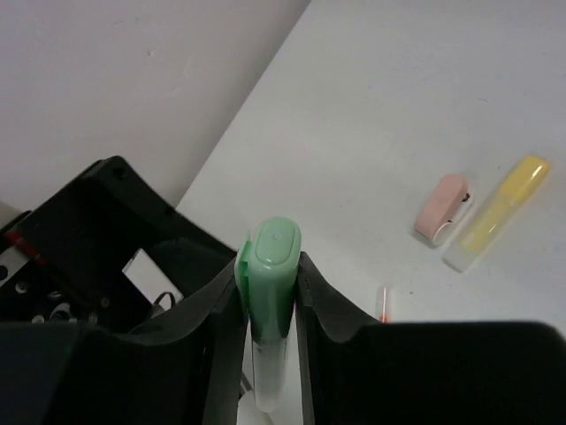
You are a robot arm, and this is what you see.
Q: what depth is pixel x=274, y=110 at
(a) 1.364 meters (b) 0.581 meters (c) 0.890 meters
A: (b)
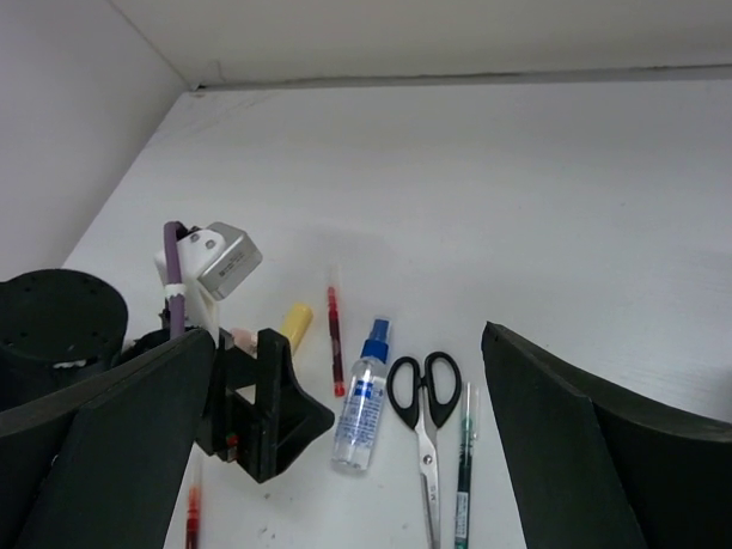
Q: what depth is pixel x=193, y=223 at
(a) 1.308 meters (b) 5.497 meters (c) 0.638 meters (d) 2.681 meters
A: (c)
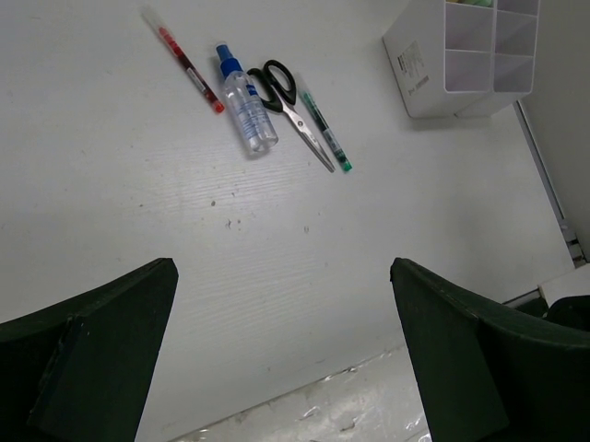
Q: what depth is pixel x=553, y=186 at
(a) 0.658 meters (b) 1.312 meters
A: (a)
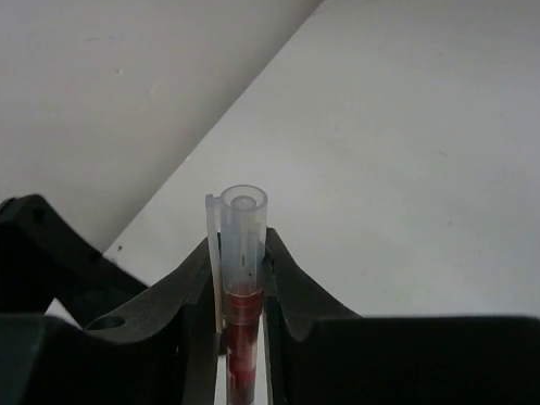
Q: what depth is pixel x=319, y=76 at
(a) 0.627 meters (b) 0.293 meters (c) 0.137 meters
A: (a)
